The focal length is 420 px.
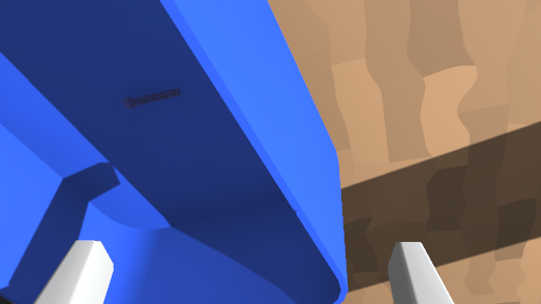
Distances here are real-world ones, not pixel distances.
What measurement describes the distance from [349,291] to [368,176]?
14.7 centimetres

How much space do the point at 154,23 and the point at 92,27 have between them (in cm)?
3.0

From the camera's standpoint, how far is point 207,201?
0.278 m

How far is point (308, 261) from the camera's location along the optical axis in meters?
0.234

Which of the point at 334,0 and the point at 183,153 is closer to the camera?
the point at 334,0

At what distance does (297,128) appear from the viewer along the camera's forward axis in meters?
0.174

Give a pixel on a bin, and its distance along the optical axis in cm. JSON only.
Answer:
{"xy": [143, 164], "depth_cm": 25.7}

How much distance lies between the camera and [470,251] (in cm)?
30.6

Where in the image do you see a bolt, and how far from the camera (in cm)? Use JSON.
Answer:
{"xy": [149, 98], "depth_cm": 21.4}

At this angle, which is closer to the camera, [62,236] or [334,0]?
[334,0]

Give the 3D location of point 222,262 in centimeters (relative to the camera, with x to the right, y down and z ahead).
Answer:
(-2.9, 6.8, 26.0)

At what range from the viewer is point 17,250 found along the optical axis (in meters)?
0.231

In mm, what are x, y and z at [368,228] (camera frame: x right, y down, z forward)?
(69, 53, 293)

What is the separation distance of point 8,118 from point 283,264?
176 millimetres

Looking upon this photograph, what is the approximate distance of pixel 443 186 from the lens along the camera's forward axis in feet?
0.846

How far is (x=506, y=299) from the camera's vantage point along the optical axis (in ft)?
1.155

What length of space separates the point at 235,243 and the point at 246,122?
15.8cm

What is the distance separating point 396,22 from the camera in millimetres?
184
